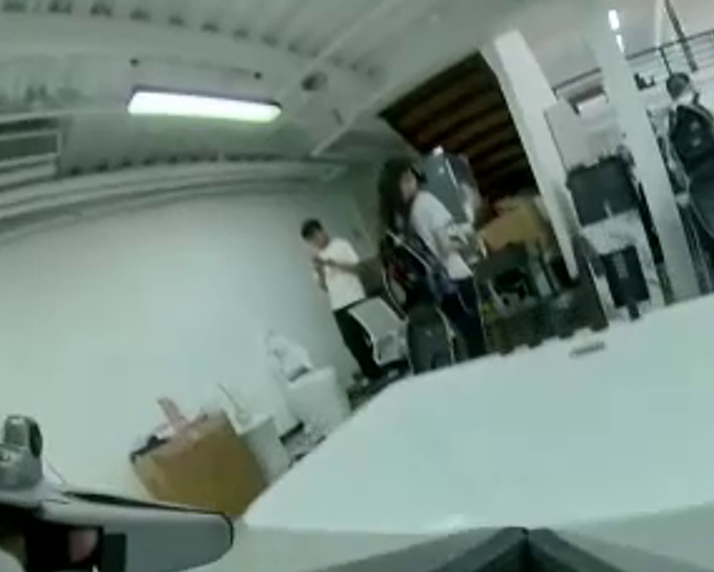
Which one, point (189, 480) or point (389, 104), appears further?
point (389, 104)

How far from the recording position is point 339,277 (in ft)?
12.629

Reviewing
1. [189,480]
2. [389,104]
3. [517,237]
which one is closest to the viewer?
[189,480]

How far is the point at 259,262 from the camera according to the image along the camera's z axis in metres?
4.224

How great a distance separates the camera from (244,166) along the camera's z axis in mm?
3816

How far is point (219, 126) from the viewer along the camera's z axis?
3585 mm

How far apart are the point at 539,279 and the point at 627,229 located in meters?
0.972

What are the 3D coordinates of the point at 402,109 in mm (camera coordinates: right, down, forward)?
(384, -1935, 4148)

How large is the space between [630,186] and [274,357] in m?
3.534

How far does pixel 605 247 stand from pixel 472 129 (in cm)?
260.2

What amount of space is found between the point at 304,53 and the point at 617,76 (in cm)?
240.6

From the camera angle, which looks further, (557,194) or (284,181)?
(284,181)

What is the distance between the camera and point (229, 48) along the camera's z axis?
2564mm

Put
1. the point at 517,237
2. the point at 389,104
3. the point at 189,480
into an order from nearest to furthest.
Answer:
the point at 189,480 → the point at 517,237 → the point at 389,104

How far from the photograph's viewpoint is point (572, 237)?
2996 millimetres

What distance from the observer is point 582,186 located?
279.4 cm

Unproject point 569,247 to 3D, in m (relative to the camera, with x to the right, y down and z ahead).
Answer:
(1.815, -0.401, 2.981)

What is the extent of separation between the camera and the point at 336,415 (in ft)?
11.647

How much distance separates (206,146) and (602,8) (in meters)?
3.593

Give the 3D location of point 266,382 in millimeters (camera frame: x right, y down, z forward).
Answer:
(-891, 891, 3794)

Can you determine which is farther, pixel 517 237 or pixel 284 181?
pixel 284 181

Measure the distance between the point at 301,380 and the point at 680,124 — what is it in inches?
141.74

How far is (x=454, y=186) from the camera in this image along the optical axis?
3571 millimetres
